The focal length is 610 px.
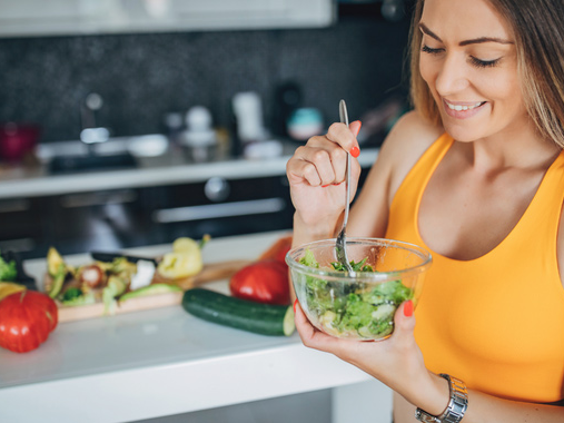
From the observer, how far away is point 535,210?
101cm

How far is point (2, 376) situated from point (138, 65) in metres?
2.32

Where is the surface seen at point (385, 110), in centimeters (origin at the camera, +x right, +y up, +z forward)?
(55, 53, 322)

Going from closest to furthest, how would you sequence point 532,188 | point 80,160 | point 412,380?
point 412,380, point 532,188, point 80,160

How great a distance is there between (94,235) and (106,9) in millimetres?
1004

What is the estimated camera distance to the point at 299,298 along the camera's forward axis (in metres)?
0.89

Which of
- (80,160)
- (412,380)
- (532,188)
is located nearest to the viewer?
(412,380)

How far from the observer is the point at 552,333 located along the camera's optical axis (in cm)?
98

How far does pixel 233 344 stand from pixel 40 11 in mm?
2070

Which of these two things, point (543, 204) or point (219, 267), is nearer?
point (543, 204)

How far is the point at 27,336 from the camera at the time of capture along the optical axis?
3.67 ft

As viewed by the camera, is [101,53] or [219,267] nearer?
[219,267]

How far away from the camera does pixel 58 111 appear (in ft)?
10.1

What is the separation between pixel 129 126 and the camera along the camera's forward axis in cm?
320

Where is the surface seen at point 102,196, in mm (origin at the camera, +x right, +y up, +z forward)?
(-787, 66, 2657)

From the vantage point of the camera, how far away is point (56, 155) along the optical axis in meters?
3.09

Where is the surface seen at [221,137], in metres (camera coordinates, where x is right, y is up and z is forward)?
(-0.32, 0.39, 3.18)

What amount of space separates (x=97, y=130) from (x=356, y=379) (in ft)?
7.57

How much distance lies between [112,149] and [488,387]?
2.53 m

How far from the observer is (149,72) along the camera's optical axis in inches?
124

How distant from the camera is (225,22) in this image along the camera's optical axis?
2819mm

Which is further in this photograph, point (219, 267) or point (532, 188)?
point (219, 267)

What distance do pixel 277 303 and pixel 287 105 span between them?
6.78 ft
